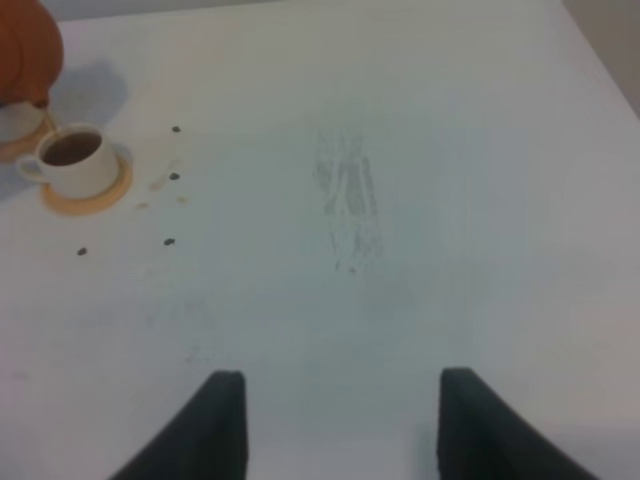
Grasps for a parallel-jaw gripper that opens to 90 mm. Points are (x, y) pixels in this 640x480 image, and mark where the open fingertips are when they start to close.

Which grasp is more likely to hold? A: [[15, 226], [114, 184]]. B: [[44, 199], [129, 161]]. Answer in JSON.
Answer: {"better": "B", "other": "finger_hits_object"}

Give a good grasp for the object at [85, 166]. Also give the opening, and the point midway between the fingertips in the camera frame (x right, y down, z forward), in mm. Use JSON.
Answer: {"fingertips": [[35, 190], [129, 154]], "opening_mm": 78, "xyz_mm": [-196, -57, 504]}

